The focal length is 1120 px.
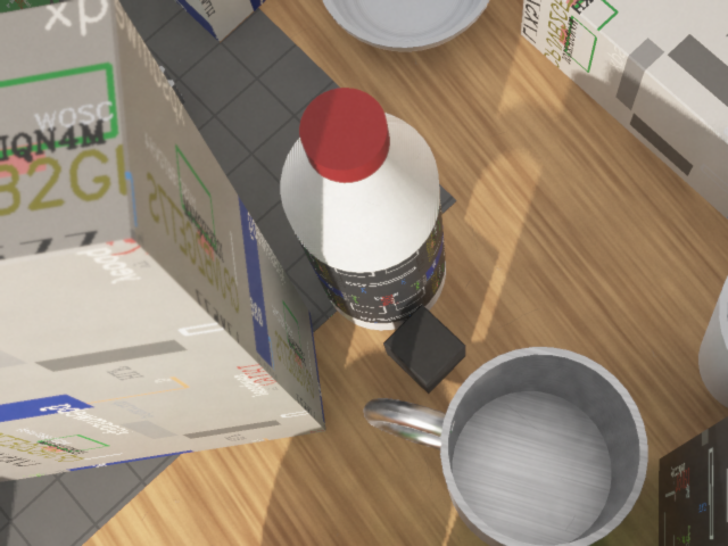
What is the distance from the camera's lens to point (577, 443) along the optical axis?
0.517 metres

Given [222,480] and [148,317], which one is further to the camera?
[222,480]

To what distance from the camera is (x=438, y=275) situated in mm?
512

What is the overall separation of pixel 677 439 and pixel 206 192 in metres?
0.292

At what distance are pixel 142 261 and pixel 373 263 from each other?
0.192 m

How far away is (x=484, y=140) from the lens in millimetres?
565

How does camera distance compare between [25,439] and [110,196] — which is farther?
[25,439]

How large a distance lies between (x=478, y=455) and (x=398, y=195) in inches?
6.53

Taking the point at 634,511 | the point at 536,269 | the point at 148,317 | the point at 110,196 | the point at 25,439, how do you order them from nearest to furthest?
1. the point at 110,196
2. the point at 148,317
3. the point at 25,439
4. the point at 634,511
5. the point at 536,269

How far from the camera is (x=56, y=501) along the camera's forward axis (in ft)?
1.759

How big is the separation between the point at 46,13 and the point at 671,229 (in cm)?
37.1

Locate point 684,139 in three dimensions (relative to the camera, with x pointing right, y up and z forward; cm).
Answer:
(14.7, 6.2, 51.5)

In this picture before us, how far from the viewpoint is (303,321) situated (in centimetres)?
51.0

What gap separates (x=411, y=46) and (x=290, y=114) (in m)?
0.073

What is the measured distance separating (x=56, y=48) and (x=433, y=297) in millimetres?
311

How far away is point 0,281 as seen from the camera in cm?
24.3

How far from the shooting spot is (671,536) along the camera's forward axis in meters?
0.473

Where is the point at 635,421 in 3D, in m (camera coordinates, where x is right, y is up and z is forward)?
(0.104, -0.057, 0.429)

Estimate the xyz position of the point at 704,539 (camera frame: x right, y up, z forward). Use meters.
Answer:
(0.123, -0.097, 0.405)

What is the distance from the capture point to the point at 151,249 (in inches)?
9.59

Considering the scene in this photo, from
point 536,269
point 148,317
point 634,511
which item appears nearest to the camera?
point 148,317

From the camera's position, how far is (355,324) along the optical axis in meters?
0.546
